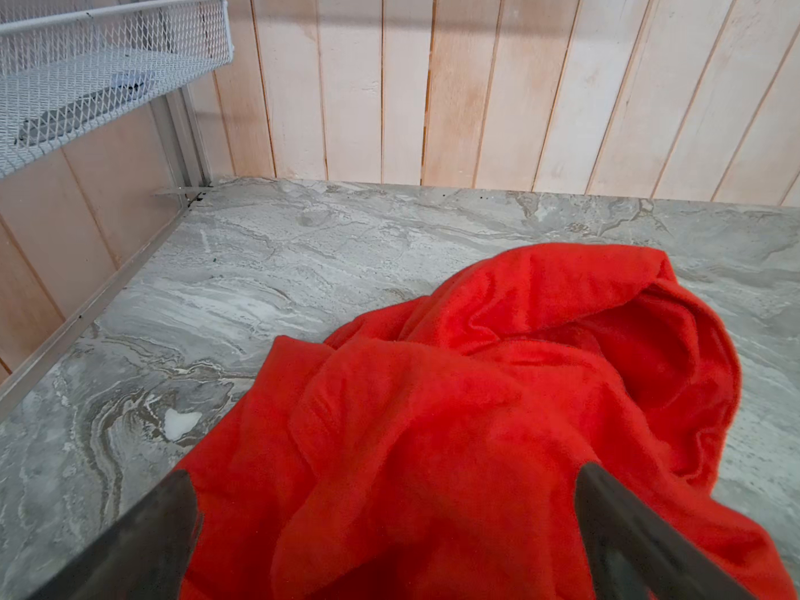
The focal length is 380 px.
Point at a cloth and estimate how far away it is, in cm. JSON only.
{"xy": [499, 389], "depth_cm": 13.2}
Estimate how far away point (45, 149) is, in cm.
18.1
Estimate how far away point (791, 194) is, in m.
0.43
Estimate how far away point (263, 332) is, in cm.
27.2
